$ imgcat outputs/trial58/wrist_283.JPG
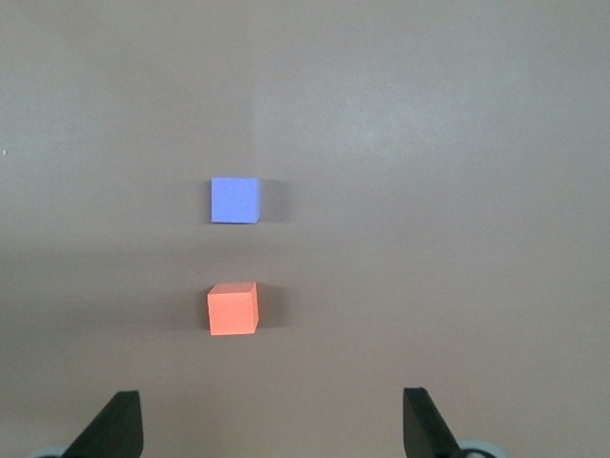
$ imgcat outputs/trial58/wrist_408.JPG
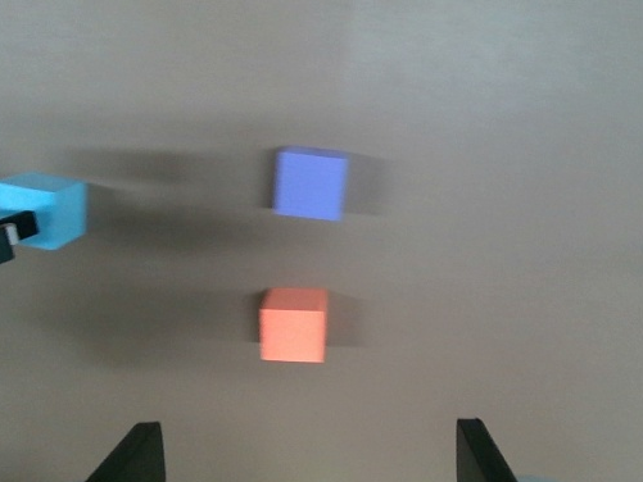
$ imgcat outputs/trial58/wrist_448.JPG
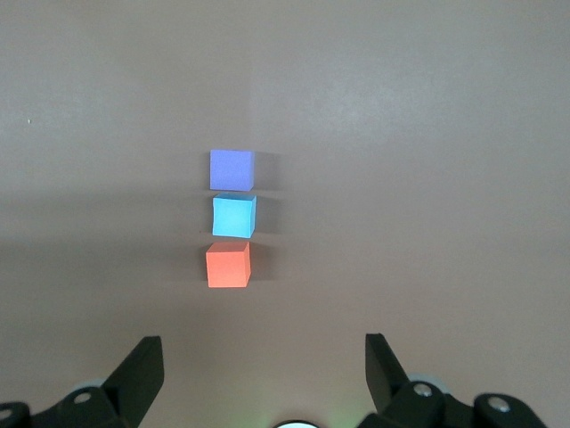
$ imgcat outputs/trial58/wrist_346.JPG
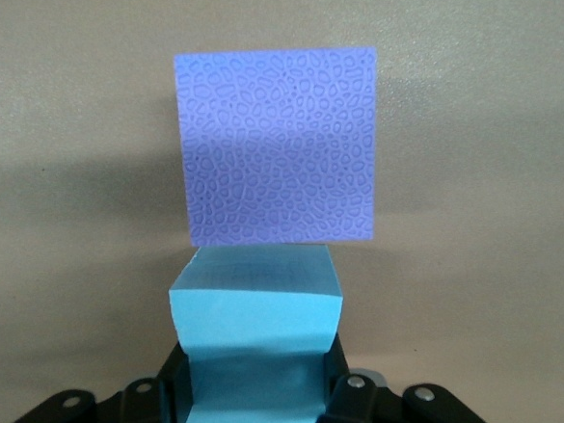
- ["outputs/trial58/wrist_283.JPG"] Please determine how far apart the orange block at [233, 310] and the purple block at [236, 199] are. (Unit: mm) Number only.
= 157
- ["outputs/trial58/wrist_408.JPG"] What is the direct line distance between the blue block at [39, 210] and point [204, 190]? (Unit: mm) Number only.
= 159
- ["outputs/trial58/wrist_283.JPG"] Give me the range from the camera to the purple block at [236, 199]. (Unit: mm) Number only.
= 600
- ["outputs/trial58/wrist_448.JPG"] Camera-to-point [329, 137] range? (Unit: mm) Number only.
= 566
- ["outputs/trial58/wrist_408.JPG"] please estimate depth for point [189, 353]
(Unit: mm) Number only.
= 604
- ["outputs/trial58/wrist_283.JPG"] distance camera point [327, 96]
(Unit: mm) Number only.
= 640
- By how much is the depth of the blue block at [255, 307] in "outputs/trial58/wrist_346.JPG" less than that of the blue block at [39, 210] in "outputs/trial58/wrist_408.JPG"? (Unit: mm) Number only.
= 361
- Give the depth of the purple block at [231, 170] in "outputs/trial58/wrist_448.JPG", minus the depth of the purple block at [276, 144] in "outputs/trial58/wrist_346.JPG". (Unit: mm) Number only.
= 406
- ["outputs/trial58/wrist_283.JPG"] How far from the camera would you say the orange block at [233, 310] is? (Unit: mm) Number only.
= 624
